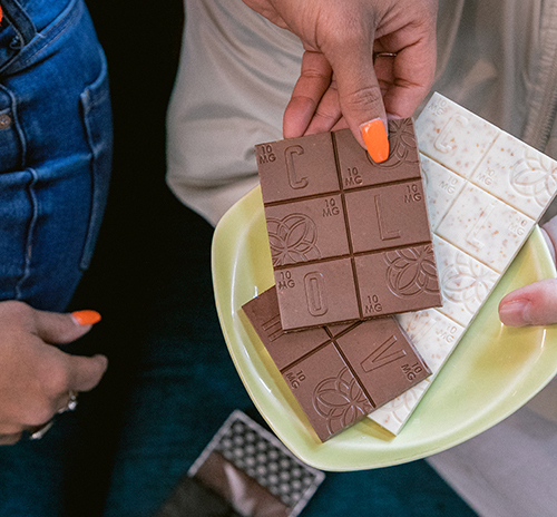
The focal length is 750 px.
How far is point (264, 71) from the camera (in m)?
0.446
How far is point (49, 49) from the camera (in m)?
0.397
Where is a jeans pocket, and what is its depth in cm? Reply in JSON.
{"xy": [98, 153], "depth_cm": 43.9}
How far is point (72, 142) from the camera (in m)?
0.419
